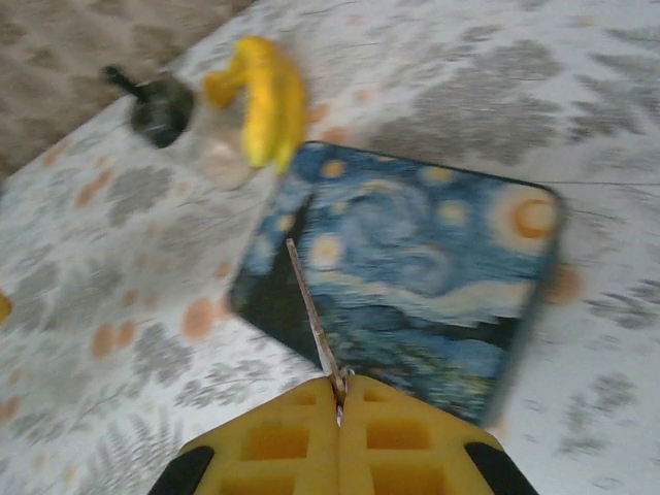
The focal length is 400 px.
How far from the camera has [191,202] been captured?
44.4cm

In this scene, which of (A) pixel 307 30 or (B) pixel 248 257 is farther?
(A) pixel 307 30

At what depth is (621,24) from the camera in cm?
27.1

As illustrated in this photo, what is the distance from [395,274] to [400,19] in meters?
0.28

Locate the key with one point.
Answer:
(309, 299)

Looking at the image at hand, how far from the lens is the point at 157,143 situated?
1.116 feet

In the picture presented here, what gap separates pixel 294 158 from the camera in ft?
0.91

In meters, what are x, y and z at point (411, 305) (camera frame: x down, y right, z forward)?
(0.029, 0.040, 0.203)

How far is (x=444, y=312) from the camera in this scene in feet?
0.64

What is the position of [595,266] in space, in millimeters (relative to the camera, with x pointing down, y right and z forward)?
(11, 154, 234)

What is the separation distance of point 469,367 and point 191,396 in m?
0.27

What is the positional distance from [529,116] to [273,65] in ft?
0.72

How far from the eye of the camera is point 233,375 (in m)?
0.34

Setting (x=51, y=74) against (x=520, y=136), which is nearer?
(x=520, y=136)

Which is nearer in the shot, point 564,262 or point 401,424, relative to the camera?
point 401,424

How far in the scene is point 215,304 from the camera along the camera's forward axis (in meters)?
0.38

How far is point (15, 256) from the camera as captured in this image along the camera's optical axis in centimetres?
62.3

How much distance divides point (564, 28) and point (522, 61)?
3.5 cm
